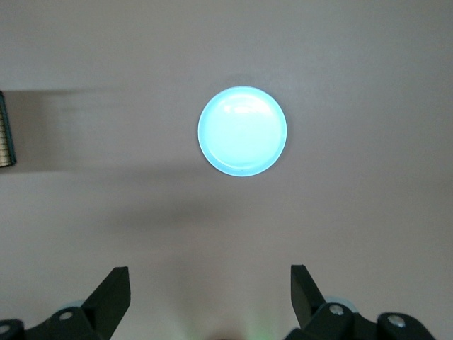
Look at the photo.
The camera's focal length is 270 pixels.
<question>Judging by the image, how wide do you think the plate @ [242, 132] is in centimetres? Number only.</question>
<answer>18.9</answer>
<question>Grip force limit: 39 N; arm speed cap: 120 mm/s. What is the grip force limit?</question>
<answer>39 N</answer>
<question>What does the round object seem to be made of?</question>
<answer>It seems to be made of smooth, shiny plastic or ceramic.</answer>
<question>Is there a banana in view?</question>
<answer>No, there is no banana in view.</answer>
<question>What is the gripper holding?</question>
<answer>The gripper isn't holding anything; its fingers are open and empty.</answer>
